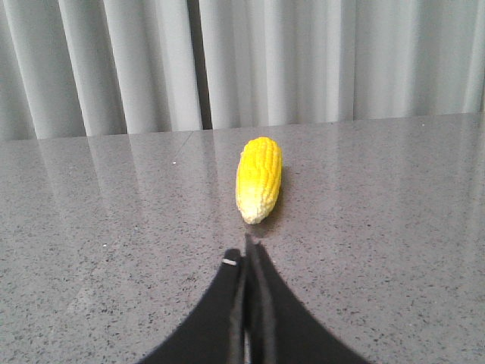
Q: Project the fingertip-to-corn near (259, 178) vector onto the approach axis: how long is it? A rough figure will do.
A: about 244 millimeters
Q: Which way must you shift to be aligned with the corn near (259, 178): left or right?
A: right
